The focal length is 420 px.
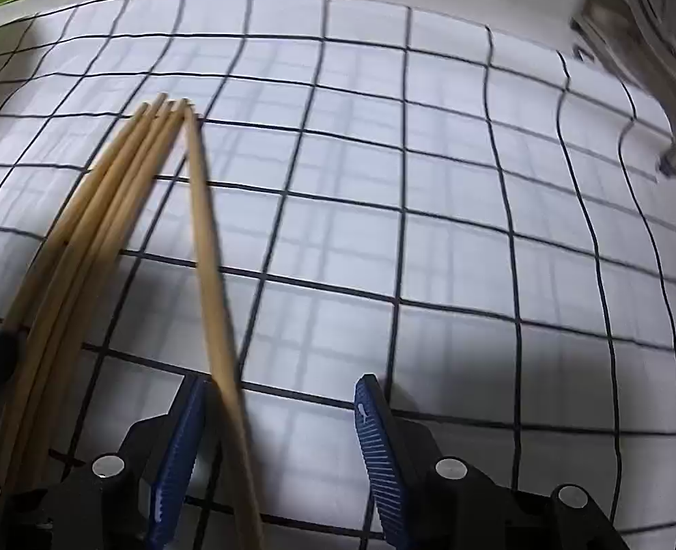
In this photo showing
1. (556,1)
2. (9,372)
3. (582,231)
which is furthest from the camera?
(556,1)

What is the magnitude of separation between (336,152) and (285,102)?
43 mm

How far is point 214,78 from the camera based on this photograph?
202 millimetres

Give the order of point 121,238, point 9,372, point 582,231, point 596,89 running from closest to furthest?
point 9,372
point 121,238
point 582,231
point 596,89

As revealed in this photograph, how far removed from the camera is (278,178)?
0.169m

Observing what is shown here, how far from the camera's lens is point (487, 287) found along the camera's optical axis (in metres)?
0.153

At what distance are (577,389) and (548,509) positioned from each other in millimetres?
82

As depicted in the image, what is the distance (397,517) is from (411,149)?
157 millimetres

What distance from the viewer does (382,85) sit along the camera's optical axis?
0.211 metres

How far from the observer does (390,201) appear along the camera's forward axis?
0.553 feet

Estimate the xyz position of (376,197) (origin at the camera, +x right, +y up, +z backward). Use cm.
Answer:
(1.6, 3.2, -16.9)

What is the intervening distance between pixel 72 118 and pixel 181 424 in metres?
0.183

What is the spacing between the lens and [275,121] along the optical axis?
188 mm

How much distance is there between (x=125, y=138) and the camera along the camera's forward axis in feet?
0.558

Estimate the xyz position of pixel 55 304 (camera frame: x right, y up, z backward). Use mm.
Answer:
(-101, -10, -126)

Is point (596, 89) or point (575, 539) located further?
point (596, 89)

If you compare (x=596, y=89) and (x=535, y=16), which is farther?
(x=535, y=16)

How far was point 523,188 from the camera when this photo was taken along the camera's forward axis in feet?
0.600

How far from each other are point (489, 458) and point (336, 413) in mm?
53

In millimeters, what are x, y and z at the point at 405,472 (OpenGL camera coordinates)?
(15, -41, -80)

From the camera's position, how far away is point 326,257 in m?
0.152

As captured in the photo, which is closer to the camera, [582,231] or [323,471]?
[323,471]

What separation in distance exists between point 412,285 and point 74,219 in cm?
13.6
